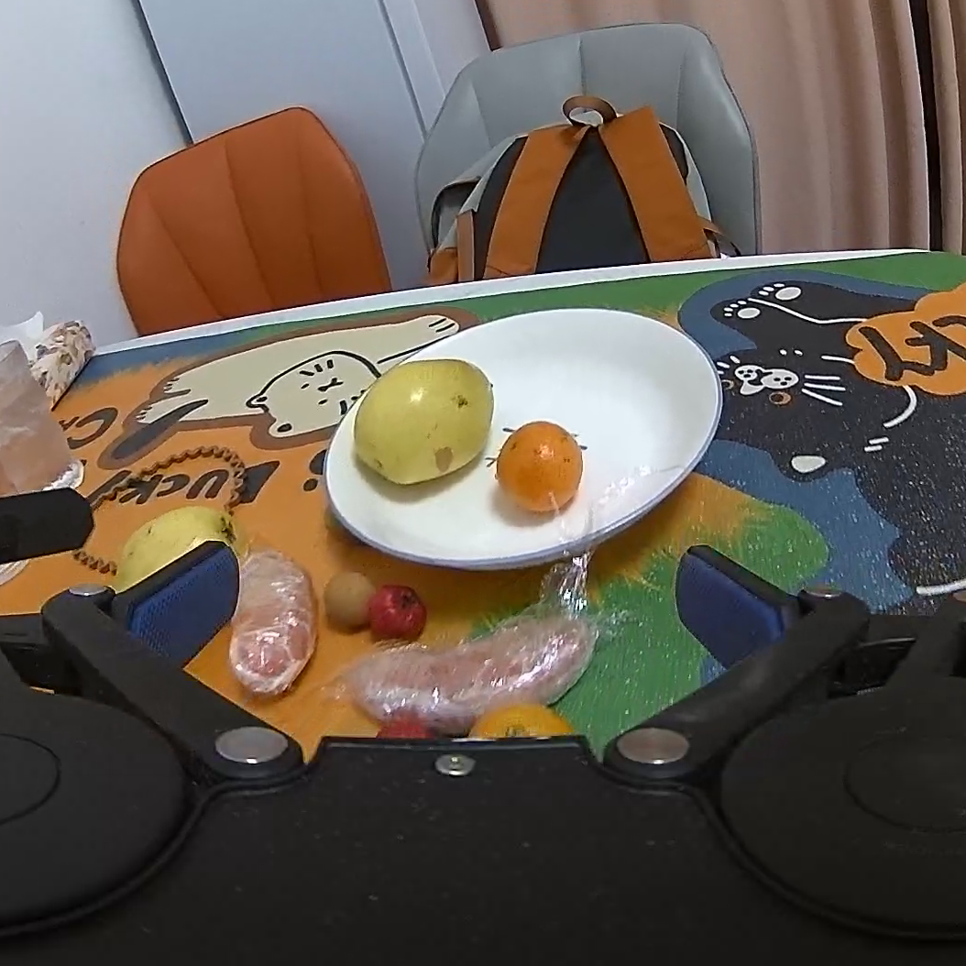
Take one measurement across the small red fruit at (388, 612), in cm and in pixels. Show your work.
True size ≈ 2.5 cm
Edges: (368, 612), (426, 612)
Apparent size = 426 − 368 = 58 px
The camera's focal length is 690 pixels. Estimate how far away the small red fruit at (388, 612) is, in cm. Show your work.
Distance from the camera = focal length × true size ÷ apparent size = 690 × 2.5 ÷ 58 = 29.7 cm
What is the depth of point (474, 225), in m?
0.824
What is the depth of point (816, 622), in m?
0.078
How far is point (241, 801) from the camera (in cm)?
4.9
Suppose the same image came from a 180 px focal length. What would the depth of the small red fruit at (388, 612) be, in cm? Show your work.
Distance from the camera = focal length × true size ÷ apparent size = 180 × 2.5 ÷ 58 = 7.8 cm
